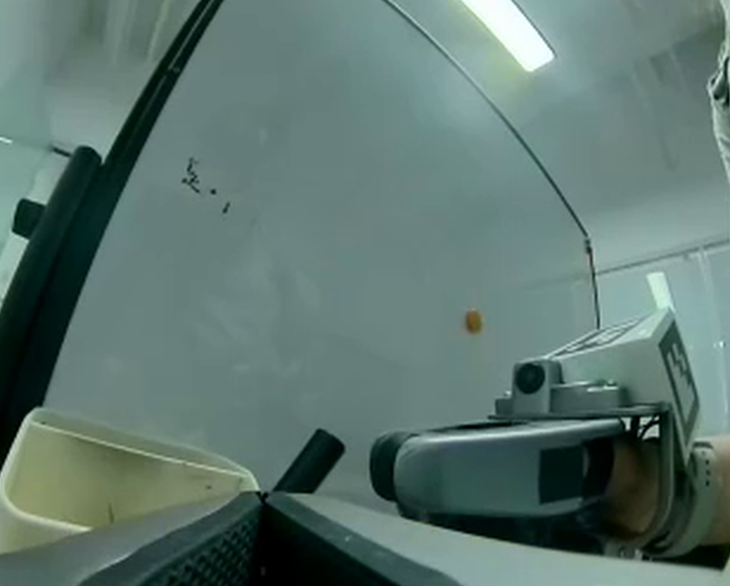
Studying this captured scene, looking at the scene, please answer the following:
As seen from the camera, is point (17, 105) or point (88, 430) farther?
point (17, 105)

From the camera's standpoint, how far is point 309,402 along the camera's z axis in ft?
0.929

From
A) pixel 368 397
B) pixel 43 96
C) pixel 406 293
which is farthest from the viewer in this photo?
pixel 43 96

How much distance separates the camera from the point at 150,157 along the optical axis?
0.226 meters

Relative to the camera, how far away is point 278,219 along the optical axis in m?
0.300

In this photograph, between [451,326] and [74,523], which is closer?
[74,523]

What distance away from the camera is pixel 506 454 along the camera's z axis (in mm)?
115

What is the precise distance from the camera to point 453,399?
0.435m

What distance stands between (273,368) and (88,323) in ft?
0.459

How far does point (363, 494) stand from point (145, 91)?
40.2 cm

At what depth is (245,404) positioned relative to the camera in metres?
0.241

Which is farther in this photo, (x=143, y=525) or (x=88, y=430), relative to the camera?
(x=88, y=430)

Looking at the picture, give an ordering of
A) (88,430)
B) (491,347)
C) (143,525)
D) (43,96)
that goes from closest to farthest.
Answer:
(143,525) < (88,430) < (491,347) < (43,96)

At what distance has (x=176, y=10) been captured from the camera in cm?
213.3

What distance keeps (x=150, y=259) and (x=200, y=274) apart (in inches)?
1.49

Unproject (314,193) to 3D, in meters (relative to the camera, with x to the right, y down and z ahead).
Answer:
(-0.046, -0.096, 0.339)

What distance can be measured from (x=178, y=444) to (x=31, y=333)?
0.383 feet

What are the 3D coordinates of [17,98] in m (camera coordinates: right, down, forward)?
(-1.947, -1.257, 1.348)

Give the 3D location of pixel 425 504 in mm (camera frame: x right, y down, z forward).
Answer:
(23, 69, 110)

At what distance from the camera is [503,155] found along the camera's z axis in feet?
2.577

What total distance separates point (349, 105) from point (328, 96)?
0.107 feet

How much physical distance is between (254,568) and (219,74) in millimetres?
369

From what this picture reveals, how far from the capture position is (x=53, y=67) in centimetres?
165.1
